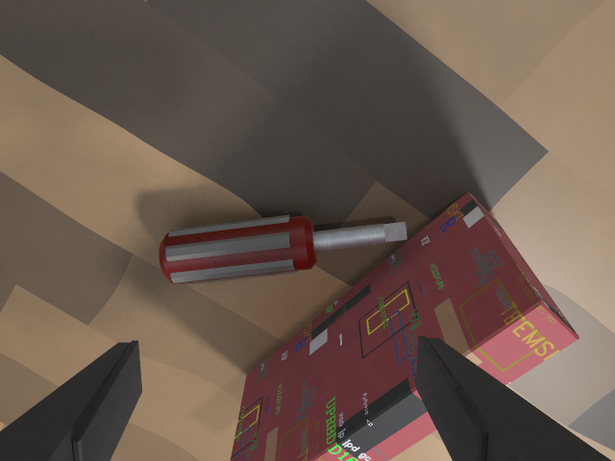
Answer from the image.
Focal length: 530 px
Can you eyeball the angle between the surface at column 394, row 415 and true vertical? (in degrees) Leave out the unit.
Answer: 90
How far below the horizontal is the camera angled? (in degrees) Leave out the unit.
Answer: 64
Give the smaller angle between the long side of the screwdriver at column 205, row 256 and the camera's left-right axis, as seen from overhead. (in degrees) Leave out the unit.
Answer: 8
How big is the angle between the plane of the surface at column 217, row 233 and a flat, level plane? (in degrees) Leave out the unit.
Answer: 67
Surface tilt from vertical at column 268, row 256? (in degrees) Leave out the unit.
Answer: 84
